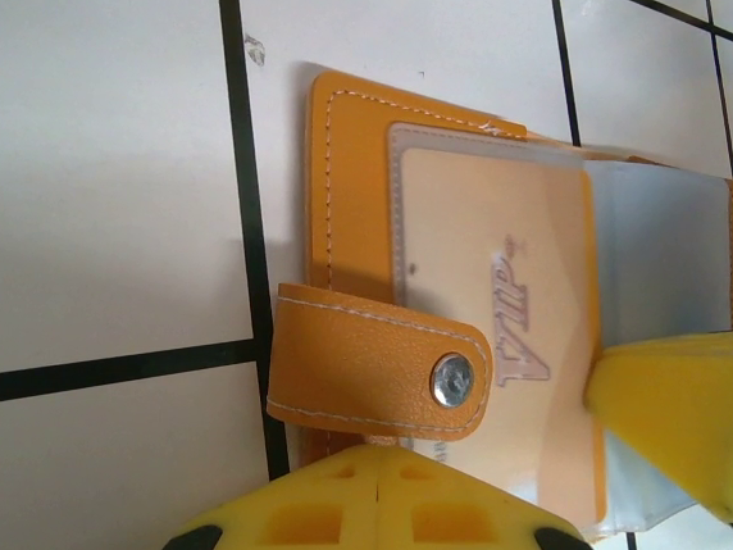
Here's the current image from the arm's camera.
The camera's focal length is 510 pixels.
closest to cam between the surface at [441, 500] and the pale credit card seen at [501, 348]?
surface at [441, 500]
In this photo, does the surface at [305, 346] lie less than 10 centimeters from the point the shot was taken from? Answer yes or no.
yes
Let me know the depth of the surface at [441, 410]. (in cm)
8.4
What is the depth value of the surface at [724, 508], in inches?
3.6
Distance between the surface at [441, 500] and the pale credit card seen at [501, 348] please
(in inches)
1.8
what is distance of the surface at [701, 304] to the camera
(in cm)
14.7
